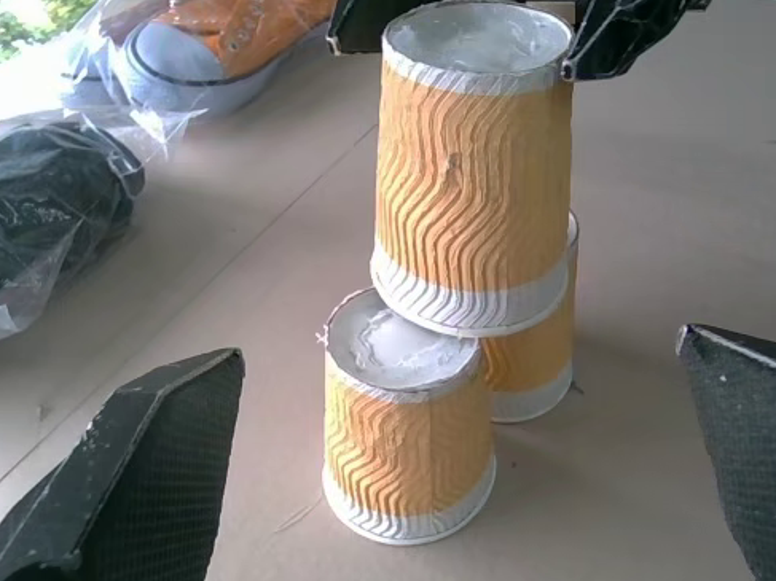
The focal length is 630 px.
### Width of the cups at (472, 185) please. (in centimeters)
Approximately 6.0 cm

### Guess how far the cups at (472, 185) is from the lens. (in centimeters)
Approximately 18.3 cm

